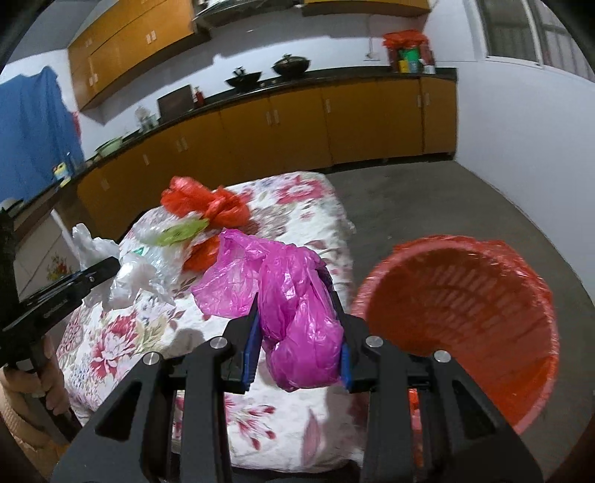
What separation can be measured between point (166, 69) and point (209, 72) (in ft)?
1.638

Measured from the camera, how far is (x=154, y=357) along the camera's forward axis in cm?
6.2

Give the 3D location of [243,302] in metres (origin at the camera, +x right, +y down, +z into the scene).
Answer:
(-0.034, 0.038, 0.136)

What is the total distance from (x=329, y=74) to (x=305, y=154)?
897mm

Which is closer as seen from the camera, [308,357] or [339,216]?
[308,357]

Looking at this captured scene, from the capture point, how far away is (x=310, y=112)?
1456 mm

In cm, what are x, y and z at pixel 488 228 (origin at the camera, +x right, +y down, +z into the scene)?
(104.5, -7.0, 92.4)

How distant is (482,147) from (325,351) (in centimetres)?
193.0

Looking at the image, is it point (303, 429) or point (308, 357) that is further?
point (303, 429)

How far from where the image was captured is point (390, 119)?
4.787 feet

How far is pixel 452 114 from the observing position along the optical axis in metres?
1.359

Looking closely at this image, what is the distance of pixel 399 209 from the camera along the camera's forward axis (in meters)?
1.226

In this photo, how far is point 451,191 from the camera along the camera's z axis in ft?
4.143

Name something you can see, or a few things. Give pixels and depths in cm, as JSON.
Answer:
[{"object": "pink plastic bag", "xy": [294, 297], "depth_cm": 9.9}, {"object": "red basket", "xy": [483, 315], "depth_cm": 26.1}]

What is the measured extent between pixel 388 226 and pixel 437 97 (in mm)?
1246

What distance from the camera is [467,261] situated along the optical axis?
0.861ft

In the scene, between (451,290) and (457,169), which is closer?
(451,290)

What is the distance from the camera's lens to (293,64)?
4.401 ft
